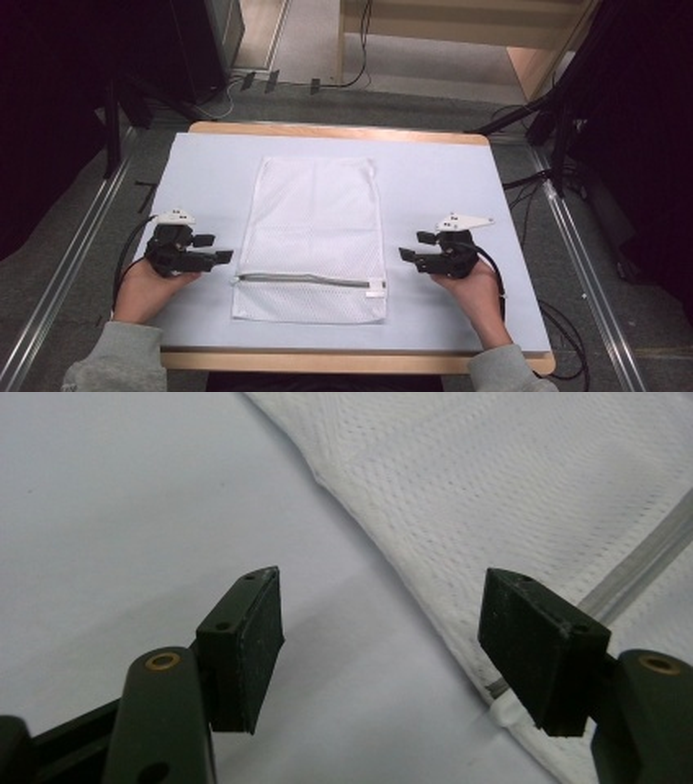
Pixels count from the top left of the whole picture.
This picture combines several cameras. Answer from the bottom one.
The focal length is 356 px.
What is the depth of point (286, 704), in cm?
12.6
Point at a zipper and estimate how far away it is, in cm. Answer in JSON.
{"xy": [646, 567], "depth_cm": 18.7}
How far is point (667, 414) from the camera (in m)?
0.256
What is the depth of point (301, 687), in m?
0.129
